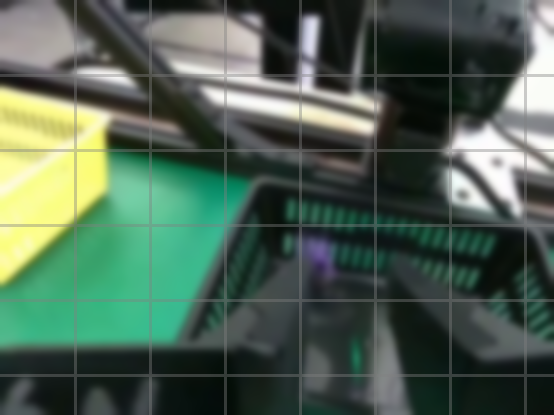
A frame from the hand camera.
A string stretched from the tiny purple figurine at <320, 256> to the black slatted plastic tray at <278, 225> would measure 3.0 cm.
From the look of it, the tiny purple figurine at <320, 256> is 21.9 cm from the camera.
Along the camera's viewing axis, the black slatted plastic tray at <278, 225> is 22.0 cm out.
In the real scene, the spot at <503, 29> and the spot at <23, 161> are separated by 33.1 cm, point to point.
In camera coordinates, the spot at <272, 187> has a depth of 20.7 cm.
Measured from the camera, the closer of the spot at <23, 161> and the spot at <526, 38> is the spot at <526, 38>.
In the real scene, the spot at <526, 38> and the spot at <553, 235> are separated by 13.6 cm, point to point.
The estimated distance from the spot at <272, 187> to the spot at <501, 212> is 15.4 cm.
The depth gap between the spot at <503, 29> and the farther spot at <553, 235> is 5.7 cm.
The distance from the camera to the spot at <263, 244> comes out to 21.9 cm.
